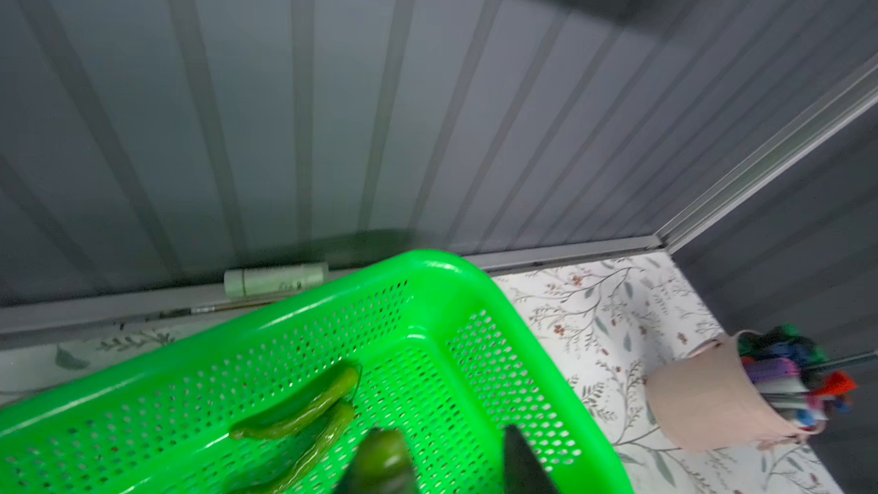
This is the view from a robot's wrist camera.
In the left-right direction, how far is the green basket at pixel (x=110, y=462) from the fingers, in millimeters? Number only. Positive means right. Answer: -204
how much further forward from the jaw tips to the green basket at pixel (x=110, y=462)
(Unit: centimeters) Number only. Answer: 6.5
